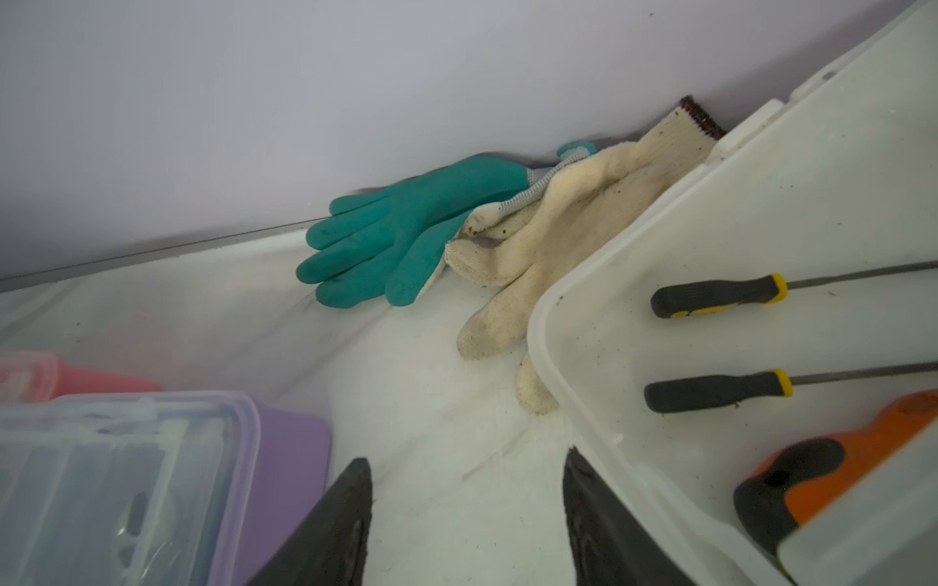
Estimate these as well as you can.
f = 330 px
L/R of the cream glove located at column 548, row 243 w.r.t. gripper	right
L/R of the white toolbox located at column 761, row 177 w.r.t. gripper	right
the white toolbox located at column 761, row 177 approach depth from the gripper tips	15.9 centimeters
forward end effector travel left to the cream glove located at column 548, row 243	14.7 centimeters
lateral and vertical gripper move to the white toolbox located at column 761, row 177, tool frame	right: 19.2 centimeters; up: 5.2 centimeters
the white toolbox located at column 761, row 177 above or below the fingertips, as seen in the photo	above
